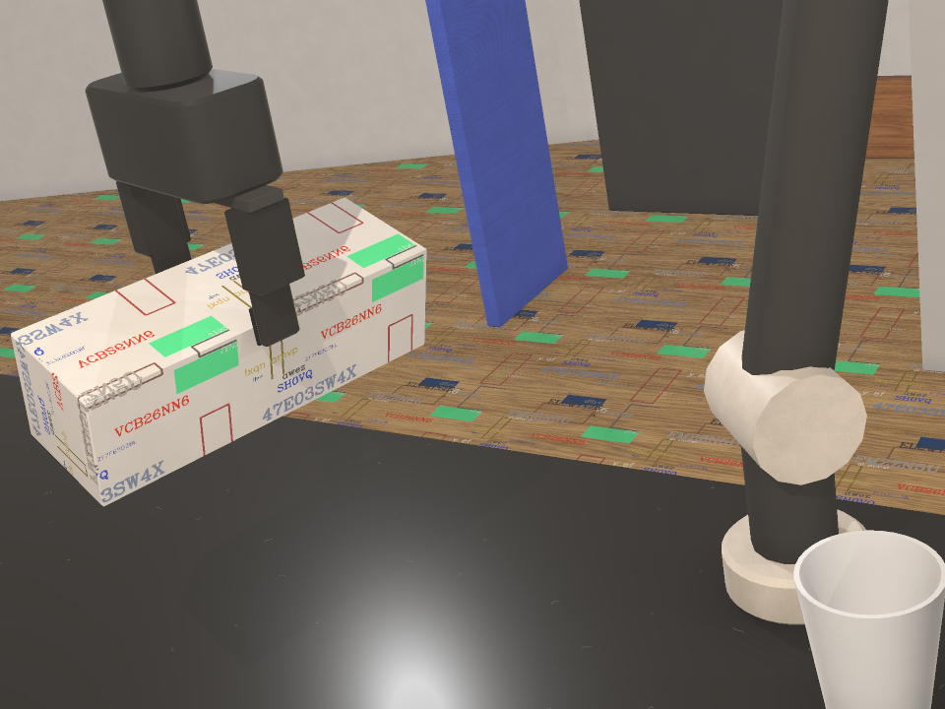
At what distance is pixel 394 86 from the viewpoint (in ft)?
14.336

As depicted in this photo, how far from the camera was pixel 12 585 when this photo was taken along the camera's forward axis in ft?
3.444

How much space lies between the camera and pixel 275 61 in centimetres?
442.5

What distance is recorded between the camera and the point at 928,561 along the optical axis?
725mm

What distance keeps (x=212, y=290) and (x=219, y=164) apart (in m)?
0.092

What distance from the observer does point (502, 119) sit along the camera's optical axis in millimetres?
3046

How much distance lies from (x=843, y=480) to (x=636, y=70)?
4.927 feet

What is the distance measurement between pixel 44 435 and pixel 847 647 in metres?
0.431

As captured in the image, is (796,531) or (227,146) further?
(796,531)

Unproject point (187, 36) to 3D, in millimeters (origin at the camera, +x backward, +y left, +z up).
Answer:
(-643, 137, 152)

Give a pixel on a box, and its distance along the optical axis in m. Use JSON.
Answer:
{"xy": [203, 358], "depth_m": 0.665}

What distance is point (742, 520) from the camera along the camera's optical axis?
2.920ft

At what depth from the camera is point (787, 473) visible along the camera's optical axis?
792 mm

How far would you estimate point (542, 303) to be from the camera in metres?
3.205

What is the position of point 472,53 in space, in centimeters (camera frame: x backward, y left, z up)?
(-291.7, 0.1, 65.5)

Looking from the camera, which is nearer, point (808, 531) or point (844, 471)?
point (808, 531)

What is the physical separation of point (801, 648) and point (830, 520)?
0.264 feet

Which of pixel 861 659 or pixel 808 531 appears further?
pixel 808 531
